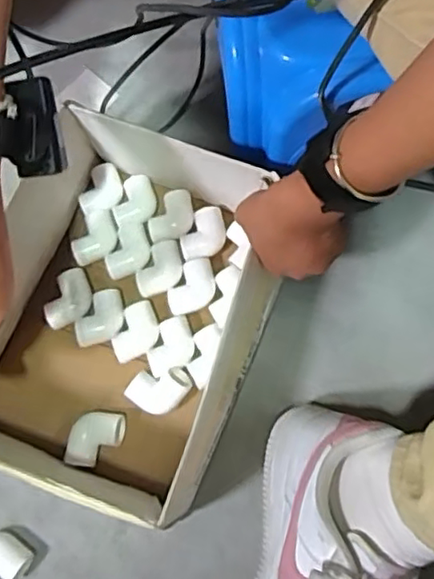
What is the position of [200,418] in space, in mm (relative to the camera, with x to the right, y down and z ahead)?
(-11, 91, 472)

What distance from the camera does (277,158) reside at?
541mm

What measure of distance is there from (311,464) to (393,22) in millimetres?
312

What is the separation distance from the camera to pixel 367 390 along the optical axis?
0.579 m

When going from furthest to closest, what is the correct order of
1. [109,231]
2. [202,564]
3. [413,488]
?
1. [109,231]
2. [202,564]
3. [413,488]

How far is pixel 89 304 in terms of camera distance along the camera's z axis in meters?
0.605

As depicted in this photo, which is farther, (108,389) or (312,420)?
(108,389)

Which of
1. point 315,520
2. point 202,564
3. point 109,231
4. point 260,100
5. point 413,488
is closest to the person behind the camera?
point 413,488

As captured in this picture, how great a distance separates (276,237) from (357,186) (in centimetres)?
9.4

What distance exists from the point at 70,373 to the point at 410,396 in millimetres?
313

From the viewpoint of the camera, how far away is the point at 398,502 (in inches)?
16.36

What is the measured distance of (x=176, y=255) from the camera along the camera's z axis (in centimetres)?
59.9

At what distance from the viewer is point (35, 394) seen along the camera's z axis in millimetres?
603

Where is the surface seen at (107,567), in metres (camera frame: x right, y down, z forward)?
(-0.090, 0.228, 0.567)

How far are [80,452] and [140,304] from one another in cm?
13.5

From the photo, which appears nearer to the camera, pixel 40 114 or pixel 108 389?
pixel 40 114

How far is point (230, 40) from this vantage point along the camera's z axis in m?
0.483

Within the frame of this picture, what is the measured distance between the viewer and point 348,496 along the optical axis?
1.494 ft

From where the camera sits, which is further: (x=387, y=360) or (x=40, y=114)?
(x=387, y=360)

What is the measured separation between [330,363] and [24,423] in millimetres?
282

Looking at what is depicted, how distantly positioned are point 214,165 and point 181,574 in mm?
343

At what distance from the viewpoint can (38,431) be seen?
59.2cm

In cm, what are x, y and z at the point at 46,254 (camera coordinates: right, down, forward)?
(-16.5, -3.6, 61.2)
